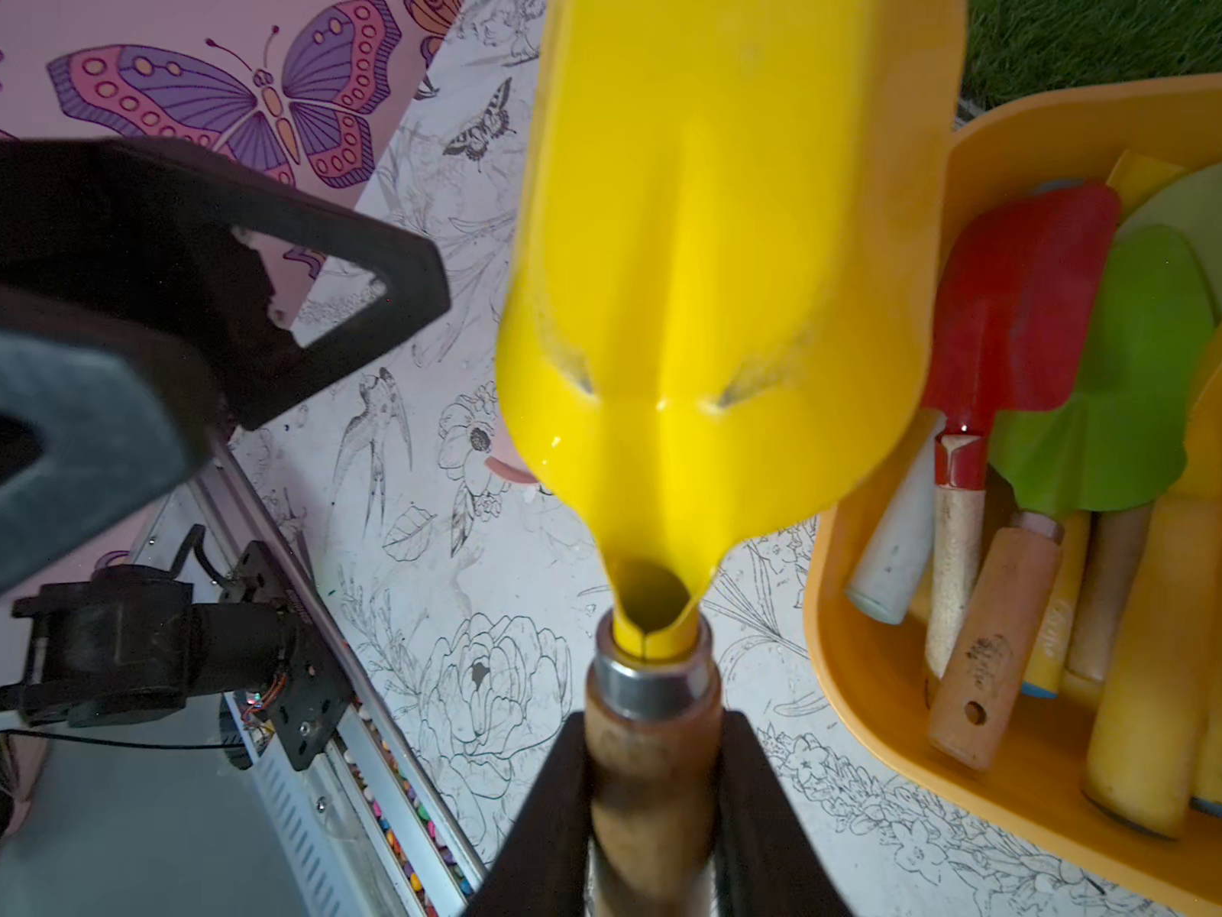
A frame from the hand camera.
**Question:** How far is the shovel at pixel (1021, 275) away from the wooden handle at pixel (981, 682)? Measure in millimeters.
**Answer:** 143 mm.

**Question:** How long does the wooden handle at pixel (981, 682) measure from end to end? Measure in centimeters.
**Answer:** 7.9 cm.

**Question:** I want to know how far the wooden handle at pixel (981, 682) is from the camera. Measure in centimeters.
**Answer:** 17.5 cm.

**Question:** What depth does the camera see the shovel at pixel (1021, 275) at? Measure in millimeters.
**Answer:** 201 mm.

